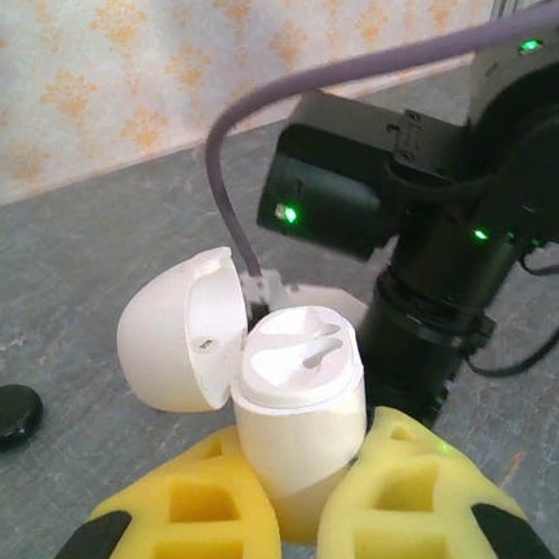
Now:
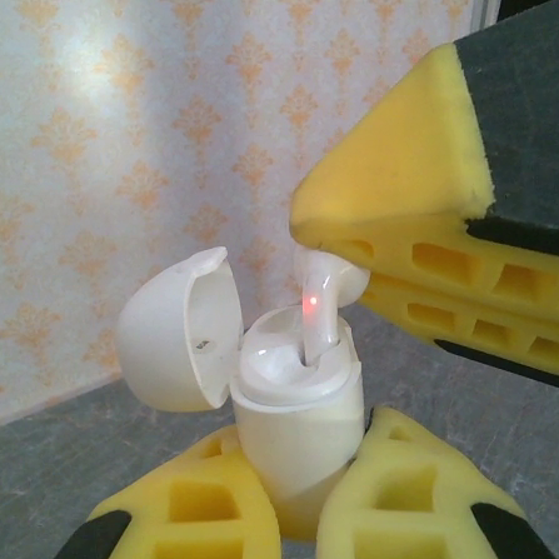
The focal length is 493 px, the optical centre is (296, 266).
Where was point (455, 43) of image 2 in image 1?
moved
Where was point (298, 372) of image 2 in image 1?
moved
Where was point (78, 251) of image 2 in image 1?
[109, 17]
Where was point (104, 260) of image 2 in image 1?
[135, 30]
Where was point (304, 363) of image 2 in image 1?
moved
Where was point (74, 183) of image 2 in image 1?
out of view
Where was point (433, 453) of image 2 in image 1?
on the gripper
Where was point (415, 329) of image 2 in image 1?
moved
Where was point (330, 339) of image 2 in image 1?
moved
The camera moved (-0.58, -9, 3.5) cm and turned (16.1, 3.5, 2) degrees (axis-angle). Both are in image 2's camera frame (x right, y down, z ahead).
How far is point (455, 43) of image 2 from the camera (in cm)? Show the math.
In image 1: it moved, so can't triangulate
Depth ≈ 7.9 cm
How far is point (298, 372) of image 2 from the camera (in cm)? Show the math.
In image 1: it moved, so can't triangulate
Depth ≈ 7.6 cm
